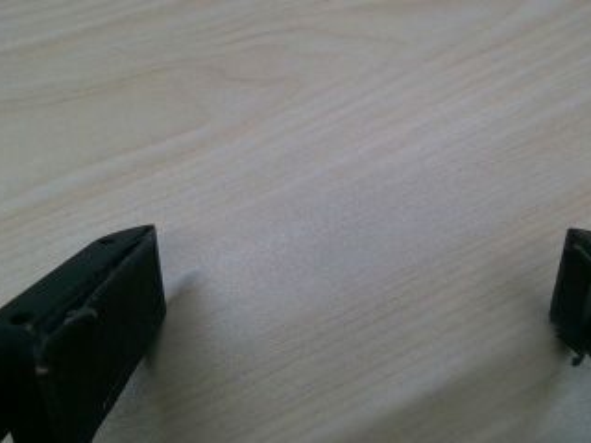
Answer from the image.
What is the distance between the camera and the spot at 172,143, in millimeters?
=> Looking through the camera, the spot at 172,143 is about 124 mm away.
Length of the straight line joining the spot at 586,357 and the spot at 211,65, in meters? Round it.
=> The estimated distance from the spot at 211,65 to the spot at 586,357 is 0.14 m.
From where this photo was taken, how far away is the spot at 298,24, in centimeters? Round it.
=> The range from the camera to the spot at 298,24 is 14 cm.
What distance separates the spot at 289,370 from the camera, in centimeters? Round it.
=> The spot at 289,370 sits 9 cm from the camera.
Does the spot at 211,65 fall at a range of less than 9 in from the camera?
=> Yes.
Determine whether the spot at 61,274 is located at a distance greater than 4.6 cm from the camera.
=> Yes.
